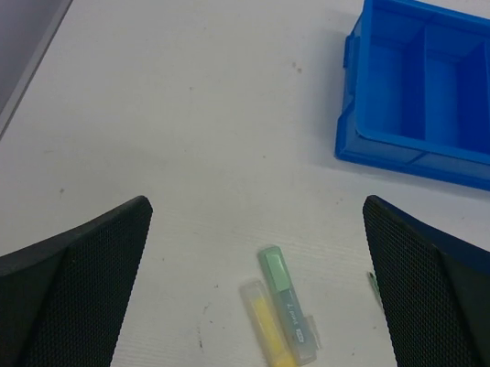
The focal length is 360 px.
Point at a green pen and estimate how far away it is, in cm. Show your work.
Location: (301, 341)
Endpoints: (265, 249), (310, 362)
Span in pixels = √((310 - 265)² + (362 - 249)²) = 122 px
True span ≈ 12.0 cm
Distance = focal length × true span / span in pixels = 360 × 12.0 / 122 = 35.4 cm
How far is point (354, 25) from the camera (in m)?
0.511
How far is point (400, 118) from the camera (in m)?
0.467
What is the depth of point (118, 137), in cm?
40.1
